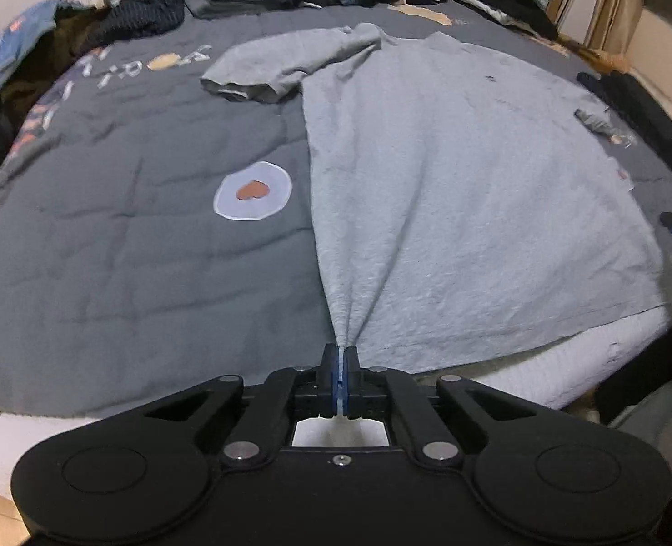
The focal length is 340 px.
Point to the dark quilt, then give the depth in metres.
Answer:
(106,243), 0.233 metres

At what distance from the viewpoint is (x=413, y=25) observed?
63.7 cm

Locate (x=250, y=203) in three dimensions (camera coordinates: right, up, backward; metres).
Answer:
(-0.068, 0.055, -0.265)

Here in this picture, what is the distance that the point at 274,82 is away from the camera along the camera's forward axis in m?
0.347

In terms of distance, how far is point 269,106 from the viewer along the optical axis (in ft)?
1.146

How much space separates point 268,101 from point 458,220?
0.253 m

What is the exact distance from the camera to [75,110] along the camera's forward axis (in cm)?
34.9

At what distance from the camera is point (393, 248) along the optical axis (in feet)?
0.772

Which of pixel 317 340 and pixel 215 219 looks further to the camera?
pixel 215 219

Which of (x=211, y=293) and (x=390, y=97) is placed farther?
(x=390, y=97)

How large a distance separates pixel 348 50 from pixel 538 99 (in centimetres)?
32.5

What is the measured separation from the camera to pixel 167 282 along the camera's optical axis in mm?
221

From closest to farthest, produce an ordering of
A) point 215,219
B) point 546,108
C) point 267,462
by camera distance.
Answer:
point 267,462, point 215,219, point 546,108

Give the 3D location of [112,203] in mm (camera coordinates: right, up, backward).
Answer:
(-203, 62, -256)

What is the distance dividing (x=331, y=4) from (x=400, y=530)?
3.187 ft

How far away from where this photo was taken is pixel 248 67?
0.352 m

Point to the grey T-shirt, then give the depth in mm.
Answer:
[459,188], 281 mm

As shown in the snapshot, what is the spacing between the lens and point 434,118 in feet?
1.136

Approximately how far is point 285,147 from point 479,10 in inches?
47.49
